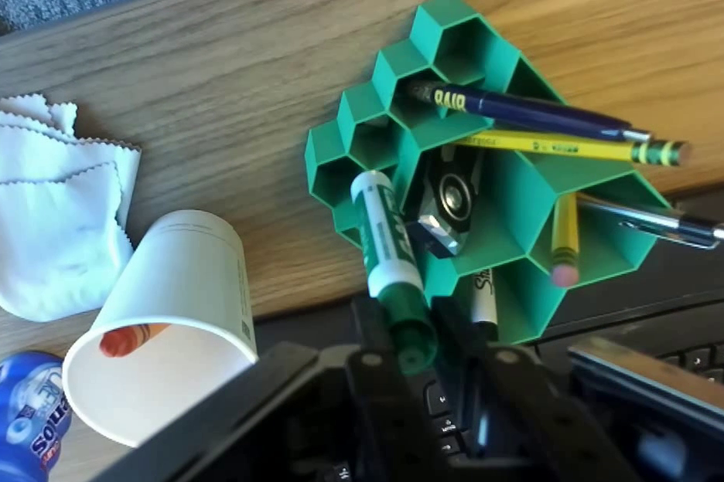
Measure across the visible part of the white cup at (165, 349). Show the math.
Actual span ≈ 12.2 cm
Edges: (108, 437), (239, 237)
Span in pixels = sqrt((239 - 108)^2 + (437 - 237)^2) = 239 px
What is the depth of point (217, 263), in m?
0.271
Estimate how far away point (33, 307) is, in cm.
33.4
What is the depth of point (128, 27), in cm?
25.5
